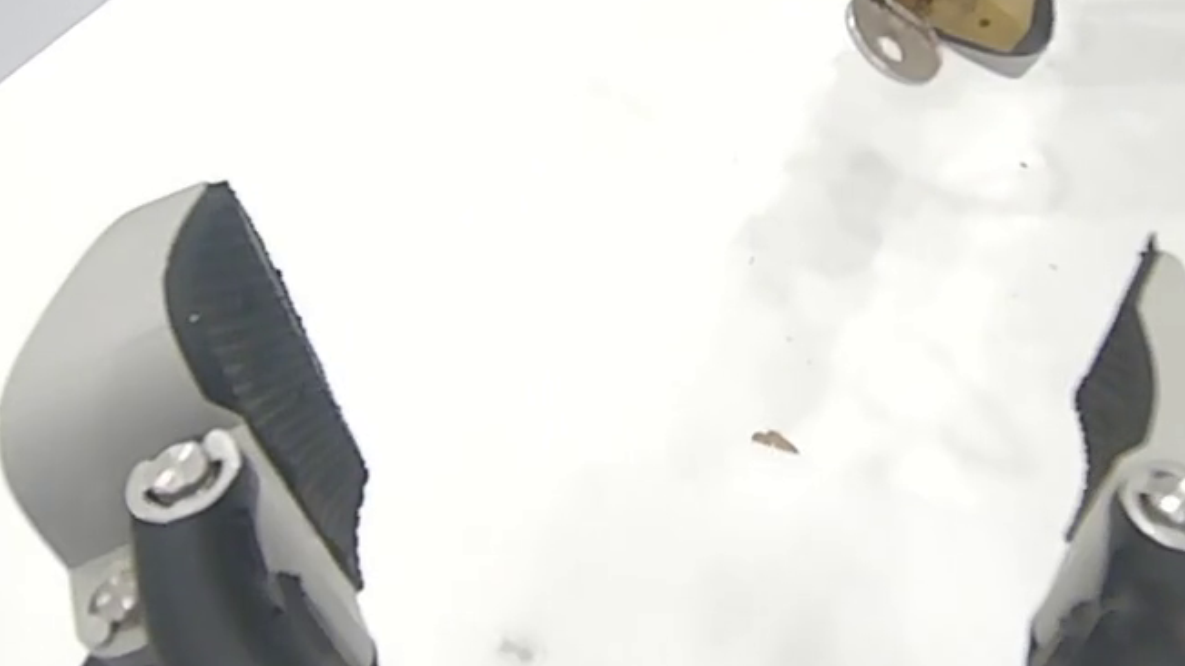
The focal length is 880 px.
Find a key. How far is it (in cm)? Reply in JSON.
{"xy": [892, 46], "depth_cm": 15.3}
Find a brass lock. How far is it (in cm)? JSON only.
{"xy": [971, 8], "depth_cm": 15.1}
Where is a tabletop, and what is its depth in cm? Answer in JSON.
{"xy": [526, 191], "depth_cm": 33.0}
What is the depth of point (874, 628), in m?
0.23
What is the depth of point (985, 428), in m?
0.27
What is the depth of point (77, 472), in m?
0.08
